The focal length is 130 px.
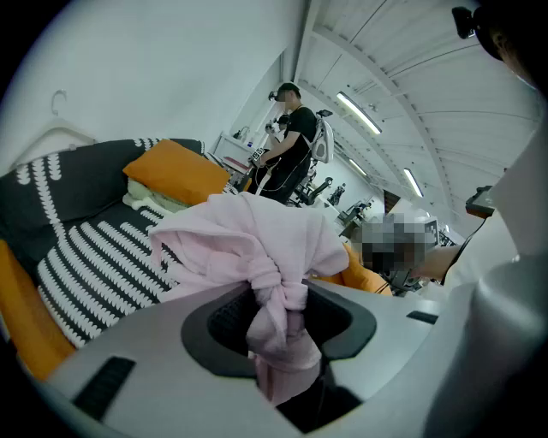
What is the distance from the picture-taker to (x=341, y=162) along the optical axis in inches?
165.19

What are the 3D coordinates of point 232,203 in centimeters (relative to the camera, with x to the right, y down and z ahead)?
(-3.9, -1.2, 11.4)

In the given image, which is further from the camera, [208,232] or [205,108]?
[205,108]

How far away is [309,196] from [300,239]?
3.369 metres

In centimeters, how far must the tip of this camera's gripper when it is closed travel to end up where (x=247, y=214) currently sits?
6.4

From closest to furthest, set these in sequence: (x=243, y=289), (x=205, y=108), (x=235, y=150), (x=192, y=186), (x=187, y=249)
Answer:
(x=243, y=289), (x=187, y=249), (x=192, y=186), (x=205, y=108), (x=235, y=150)

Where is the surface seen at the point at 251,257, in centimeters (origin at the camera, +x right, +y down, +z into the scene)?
(-2.0, 3.4, 10.3)

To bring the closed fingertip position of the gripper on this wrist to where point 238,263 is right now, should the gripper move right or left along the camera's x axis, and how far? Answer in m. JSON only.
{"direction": "left", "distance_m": 0.039}

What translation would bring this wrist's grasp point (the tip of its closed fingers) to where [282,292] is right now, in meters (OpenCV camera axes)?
(-0.002, 0.005, -0.018)

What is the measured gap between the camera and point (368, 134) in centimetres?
292.2

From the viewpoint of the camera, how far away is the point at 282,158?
111.2cm

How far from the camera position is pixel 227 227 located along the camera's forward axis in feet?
0.357

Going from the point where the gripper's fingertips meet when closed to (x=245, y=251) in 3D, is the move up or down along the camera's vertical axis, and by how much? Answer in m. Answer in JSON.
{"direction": "up", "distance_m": 0.025}

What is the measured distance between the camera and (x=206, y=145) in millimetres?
1301

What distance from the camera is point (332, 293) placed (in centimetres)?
7.4

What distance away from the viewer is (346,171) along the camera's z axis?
4.302m

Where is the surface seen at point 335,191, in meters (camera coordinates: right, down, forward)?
(2.210, -0.950, 4.479)

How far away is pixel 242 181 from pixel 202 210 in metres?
1.267

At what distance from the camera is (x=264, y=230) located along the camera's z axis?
0.106 metres

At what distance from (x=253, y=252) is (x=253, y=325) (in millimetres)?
63

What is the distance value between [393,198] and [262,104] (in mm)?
5568

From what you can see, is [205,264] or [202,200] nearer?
[205,264]

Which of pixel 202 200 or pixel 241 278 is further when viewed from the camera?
pixel 202 200

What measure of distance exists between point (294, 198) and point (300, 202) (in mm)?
203

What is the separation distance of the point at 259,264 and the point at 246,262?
0.013m

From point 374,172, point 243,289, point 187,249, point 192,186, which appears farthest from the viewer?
point 374,172

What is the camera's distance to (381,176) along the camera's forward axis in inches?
166.02
